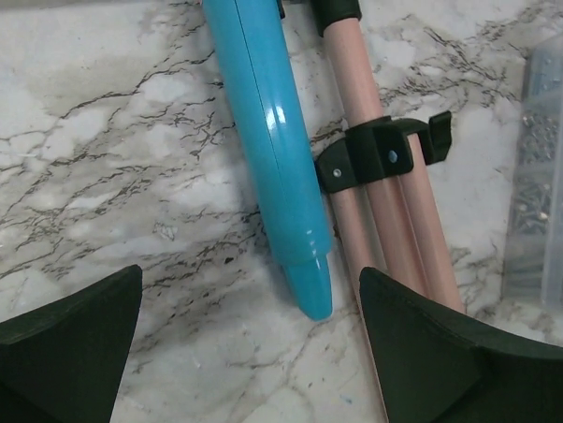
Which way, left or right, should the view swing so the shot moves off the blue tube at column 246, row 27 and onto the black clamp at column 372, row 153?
right
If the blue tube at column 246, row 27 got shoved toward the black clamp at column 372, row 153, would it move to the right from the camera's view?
yes
